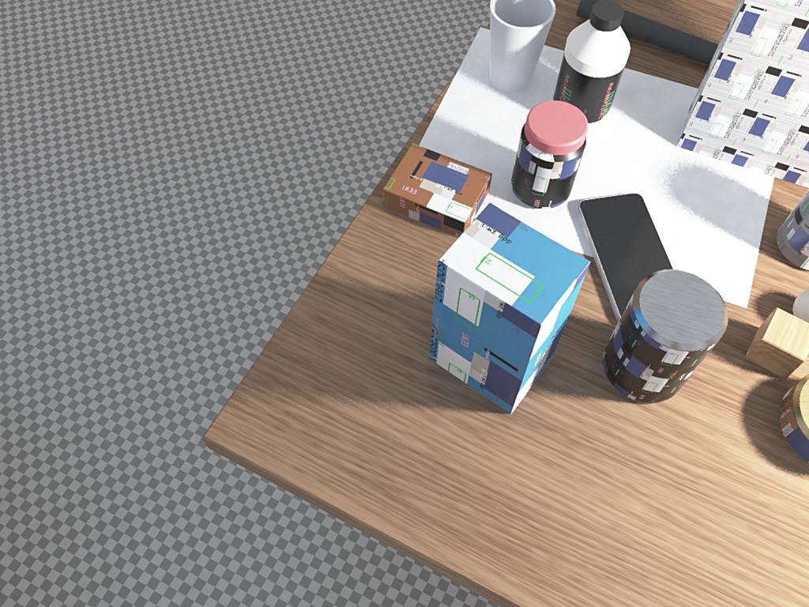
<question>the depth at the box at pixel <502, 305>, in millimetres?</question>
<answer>It's 547 mm away.</answer>
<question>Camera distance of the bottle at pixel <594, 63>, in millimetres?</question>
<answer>I'd estimate 756 mm.</answer>
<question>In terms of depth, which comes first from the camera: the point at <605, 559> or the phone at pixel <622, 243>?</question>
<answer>Looks like the point at <605, 559>.</answer>
